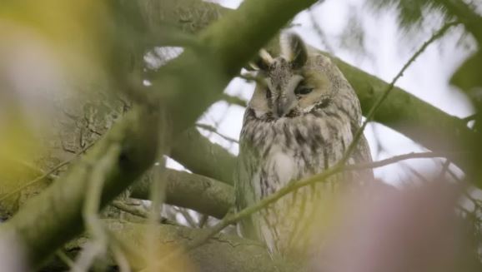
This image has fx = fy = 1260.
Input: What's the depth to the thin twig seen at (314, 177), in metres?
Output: ~1.599 m.
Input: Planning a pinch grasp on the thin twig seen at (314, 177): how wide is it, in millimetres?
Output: ~9 mm.
